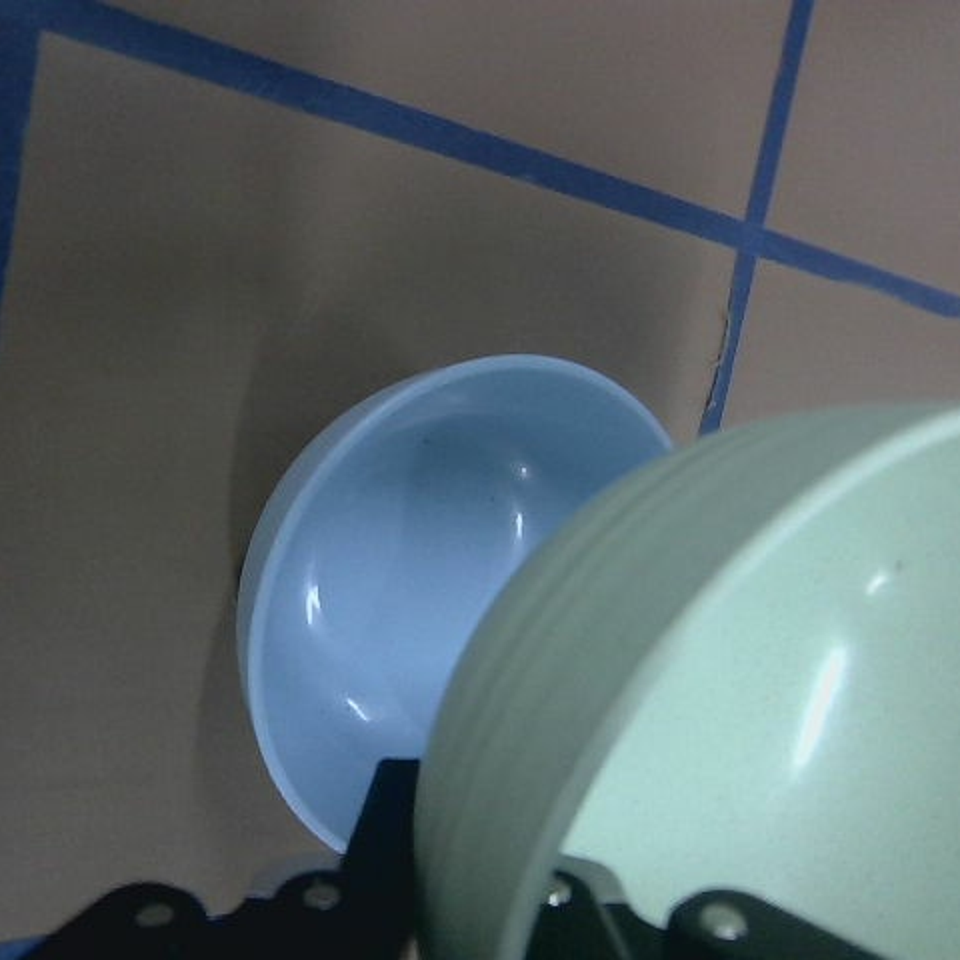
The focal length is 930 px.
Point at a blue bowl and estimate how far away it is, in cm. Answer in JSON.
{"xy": [411, 603], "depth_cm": 27.8}
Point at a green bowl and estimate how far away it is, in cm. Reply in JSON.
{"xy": [771, 701], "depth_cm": 15.9}
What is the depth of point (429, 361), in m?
0.27
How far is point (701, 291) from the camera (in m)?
0.32
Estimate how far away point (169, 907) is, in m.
0.11
